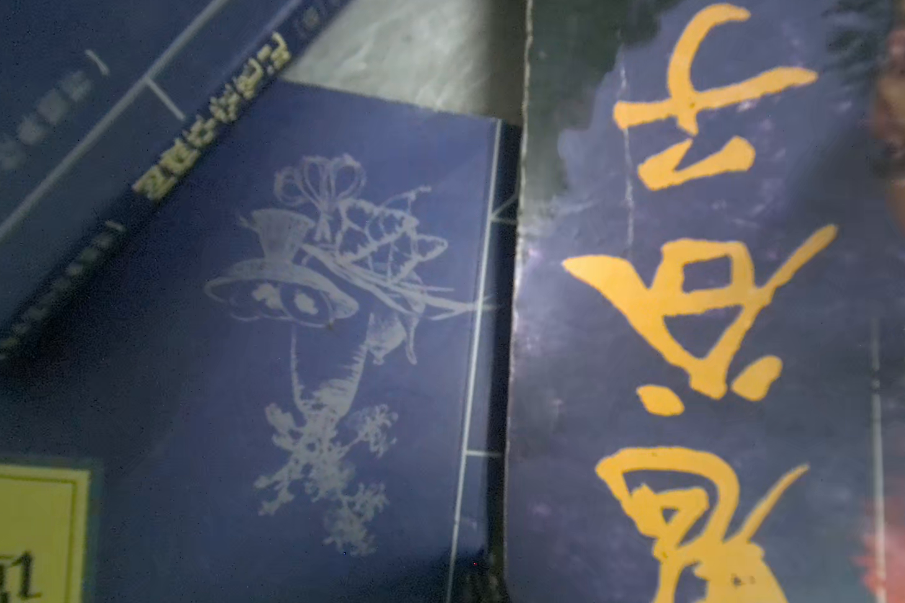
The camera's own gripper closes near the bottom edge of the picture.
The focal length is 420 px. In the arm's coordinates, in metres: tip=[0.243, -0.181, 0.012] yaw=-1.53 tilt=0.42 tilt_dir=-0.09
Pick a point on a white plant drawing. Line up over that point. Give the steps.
White plant drawing: pixel (311, 341)
Going straight down, the gripper lands at: (480, 598)
Offset right in the picture ≈ -0.036 m
Offset up in the picture ≈ 0.055 m
Picture right, in the arm's axes = (cos(yaw), sin(yaw)) = (cos(-1.53), sin(-1.53)) = (0.041, -0.999)
Picture up, in the arm's axes = (-sin(yaw), cos(yaw)) = (0.999, 0.041)
Move = offset right × picture right + offset up × picture up = -0.036 × (0.041, -0.999) + 0.055 × (0.999, 0.041) = (0.053, 0.038) m
New position = tip + move = (0.243, -0.181) + (0.053, 0.038) = (0.296, -0.143) m
Length of the move = √(0.053² + 0.038²) = 0.065 m
Lined up before moving (within 0.02 m)? 0.065 ≥ 0.02, so no
